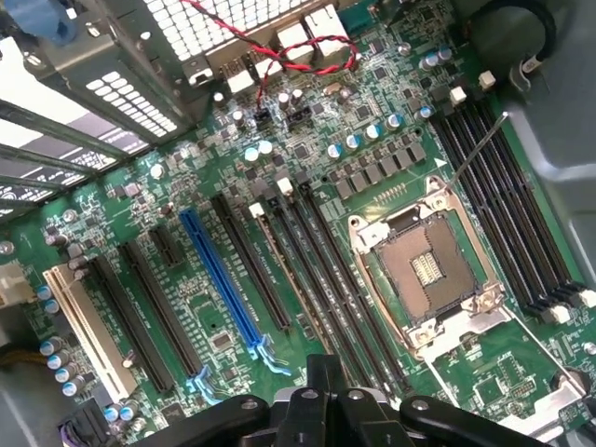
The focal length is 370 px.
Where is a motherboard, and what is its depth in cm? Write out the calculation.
Position in the image: (301, 227)
Edges: (76, 399), (536, 182)
Size in the image = sqrt((536 - 76)^2 + (399 - 182)^2) = 509 px
Physical size: about 32.3 cm
Depth = focal length * physical size / size in the image = 370 * 32.3 / 509 = 23.5 cm
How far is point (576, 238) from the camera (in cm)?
23.3
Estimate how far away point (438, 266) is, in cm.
23.5
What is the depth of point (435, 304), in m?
0.234
